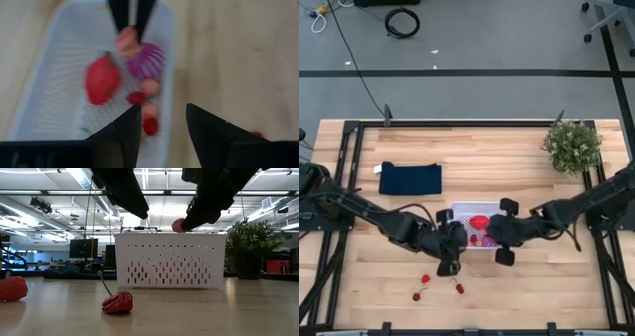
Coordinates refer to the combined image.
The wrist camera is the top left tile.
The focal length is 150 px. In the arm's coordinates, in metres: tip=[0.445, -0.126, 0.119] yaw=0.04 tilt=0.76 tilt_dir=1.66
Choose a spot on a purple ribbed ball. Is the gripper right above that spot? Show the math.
Purple ribbed ball: pixel (147, 60)
Where the gripper would land: (161, 133)
Offset right in the picture ≈ -0.019 m
Offset up in the picture ≈ 0.094 m
Picture right, in the arm's axes = (cos(yaw), sin(yaw)) = (cos(0.04), sin(0.04)) = (0.999, 0.040)
Picture up, in the arm's axes = (-sin(yaw), cos(yaw)) = (-0.040, 0.999)
Move = offset right × picture right + offset up × picture up = -0.019 × (0.999, 0.040) + 0.094 × (-0.040, 0.999) = (-0.023, 0.093) m
New position = tip + move = (0.445, -0.126) + (-0.023, 0.093) = (0.422, -0.033) m
Distance to move = √((-0.023)² + 0.093²) = 0.096 m
Lined up (within 0.02 m)? 0.096 ≥ 0.02, so no
